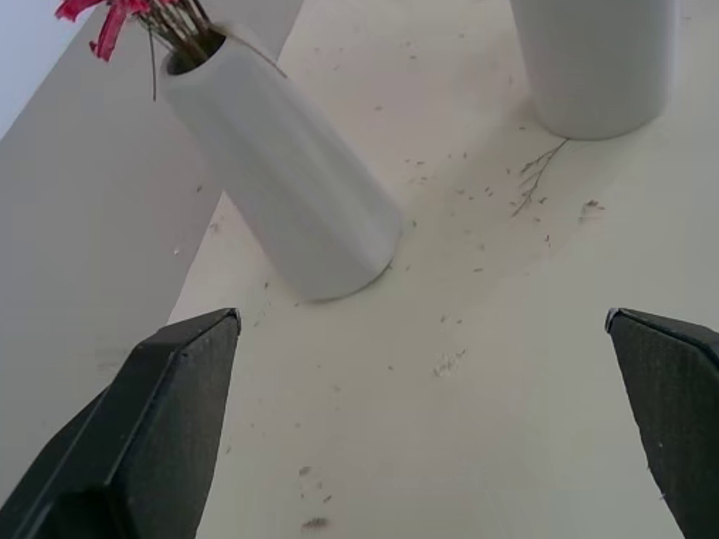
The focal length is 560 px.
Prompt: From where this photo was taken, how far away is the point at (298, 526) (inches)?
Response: Somewhere near 9.9 inches.

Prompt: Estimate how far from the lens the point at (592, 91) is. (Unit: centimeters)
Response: Roughly 28.0 centimeters from the viewpoint.

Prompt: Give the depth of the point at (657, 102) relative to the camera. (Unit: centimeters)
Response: I'd say 29.3 centimeters.

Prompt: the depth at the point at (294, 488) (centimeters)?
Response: 26.4 centimeters or so.

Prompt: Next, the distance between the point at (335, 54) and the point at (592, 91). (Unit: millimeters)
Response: Roughly 249 millimeters.

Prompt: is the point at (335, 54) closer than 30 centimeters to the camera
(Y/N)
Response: N

